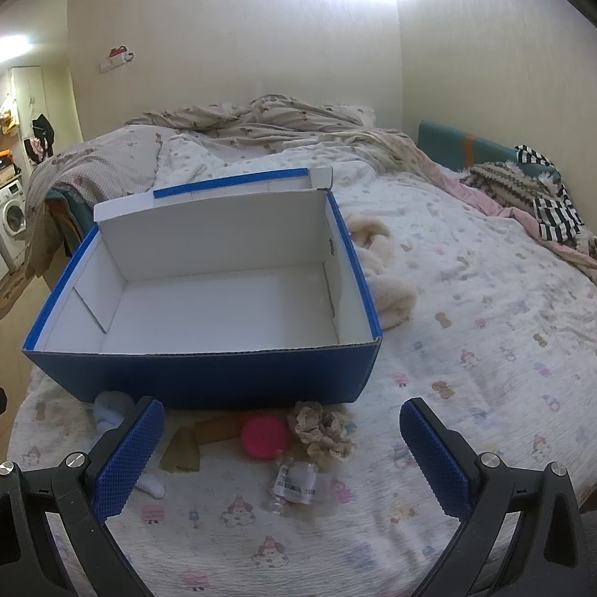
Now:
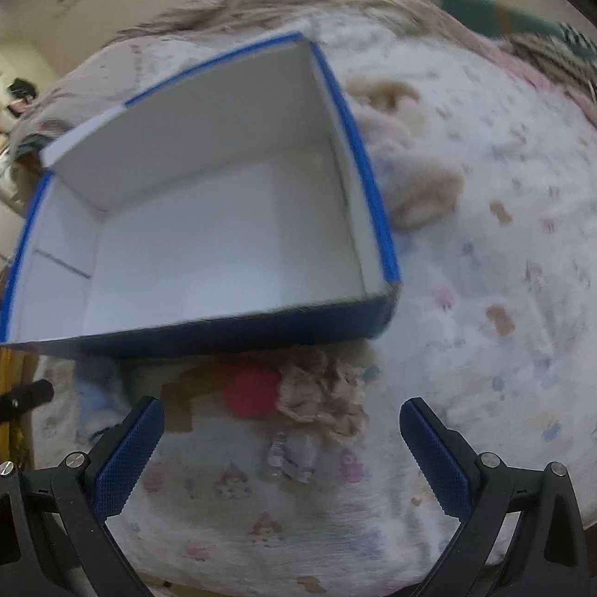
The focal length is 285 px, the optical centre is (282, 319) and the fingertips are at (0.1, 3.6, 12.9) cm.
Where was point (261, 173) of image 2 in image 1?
[268, 281]
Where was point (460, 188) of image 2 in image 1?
[414, 304]
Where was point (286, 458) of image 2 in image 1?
[289, 486]
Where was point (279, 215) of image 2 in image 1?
[283, 312]
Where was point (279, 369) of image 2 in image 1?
[284, 417]
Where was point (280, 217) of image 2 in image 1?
[283, 314]
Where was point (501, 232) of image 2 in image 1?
[443, 332]
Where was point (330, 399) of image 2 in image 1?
[328, 433]
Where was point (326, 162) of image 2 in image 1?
[320, 279]
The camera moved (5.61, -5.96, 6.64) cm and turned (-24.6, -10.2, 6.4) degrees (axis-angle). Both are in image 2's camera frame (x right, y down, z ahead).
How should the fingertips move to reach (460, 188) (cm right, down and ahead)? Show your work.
Match in image 1: (414, 304)
Lens distortion: too large to triangulate
Estimated depth ~ 20.0 cm
Right of the camera ~ 16.0 cm
Down from the camera ~ -11.8 cm
Offset = (right, down, depth) - fingertips = (16.0, -11.8, 20.0) - (0.1, 3.6, 12.9) = (15.9, -15.4, 7.1) cm
Between the fingers? no
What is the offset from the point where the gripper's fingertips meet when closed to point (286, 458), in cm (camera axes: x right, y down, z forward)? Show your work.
Match in image 1: (289, 486)
Lens distortion: too large to triangulate
Estimated depth ~ 19.2 cm
Right of the camera ~ 0.3 cm
Down from the camera ~ 10.2 cm
Offset = (right, down, depth) - fingertips = (0.3, 10.2, 19.2) - (0.1, 3.6, 12.9) = (0.2, 6.6, 6.3) cm
Between the fingers? no
